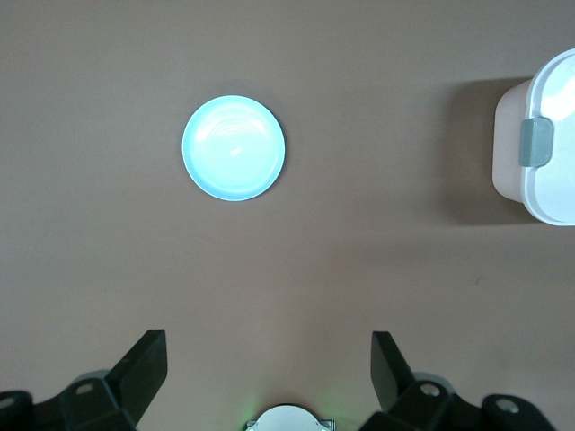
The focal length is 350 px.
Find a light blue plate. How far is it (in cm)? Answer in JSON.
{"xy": [234, 148], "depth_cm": 62.4}
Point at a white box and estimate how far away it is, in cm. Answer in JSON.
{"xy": [548, 145], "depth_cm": 46.6}
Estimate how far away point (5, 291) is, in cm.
70.6
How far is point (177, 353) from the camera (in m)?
0.718
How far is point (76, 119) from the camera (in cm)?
63.5
